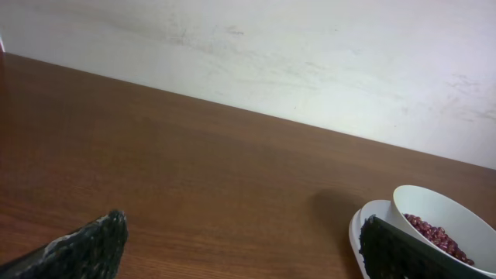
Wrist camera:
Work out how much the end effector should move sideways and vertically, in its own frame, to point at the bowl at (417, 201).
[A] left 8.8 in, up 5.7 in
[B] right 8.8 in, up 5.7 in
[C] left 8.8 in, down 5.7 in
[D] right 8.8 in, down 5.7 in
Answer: [D]
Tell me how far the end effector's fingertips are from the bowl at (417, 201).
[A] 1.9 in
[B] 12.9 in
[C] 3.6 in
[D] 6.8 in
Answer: [B]
